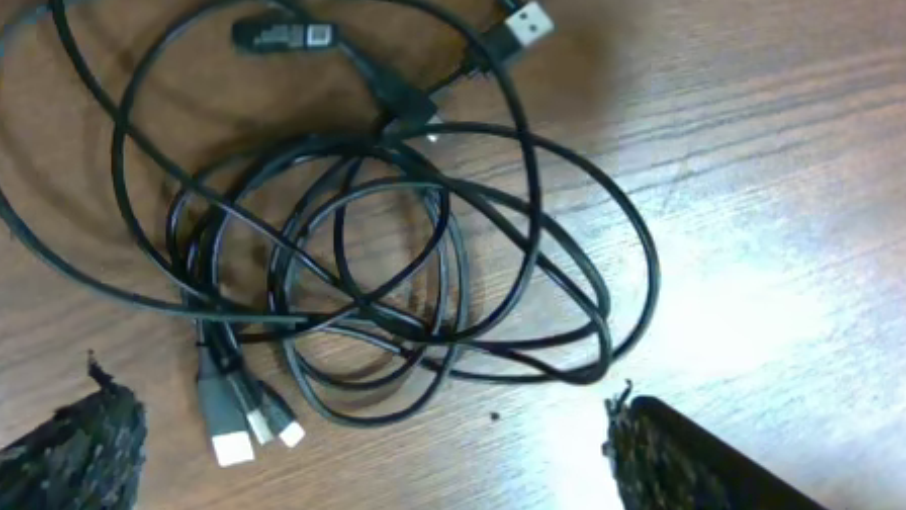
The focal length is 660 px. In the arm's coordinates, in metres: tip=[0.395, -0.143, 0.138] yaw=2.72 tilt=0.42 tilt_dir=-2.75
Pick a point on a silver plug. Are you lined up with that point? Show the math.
Silver plug: at (524, 27)
Spot straight below the gripper: (272, 232)
Gap right in the image: about 0.097 m
Gap up in the image: about 0.073 m
Image right, in the arm's axes = (cos(yaw), sin(yaw)) = (cos(2.72), sin(2.72)) = (-0.912, 0.409)
Image up, in the arm's axes = (-sin(yaw), cos(yaw)) = (-0.409, -0.912)
Move = gap right * image right + gap up * image up = 0.097 * (-0.912, 0.409) + 0.073 * (-0.409, -0.912) = (-0.118, -0.027) m
Goal = tip + move = (0.395, -0.143) + (-0.118, -0.027) = (0.277, -0.170) m
Distance to move = sqrt((-0.118)^2 + (-0.027)^2) = 0.121 m
Lined up (within 0.02 m)? 0.121 >= 0.02, so no
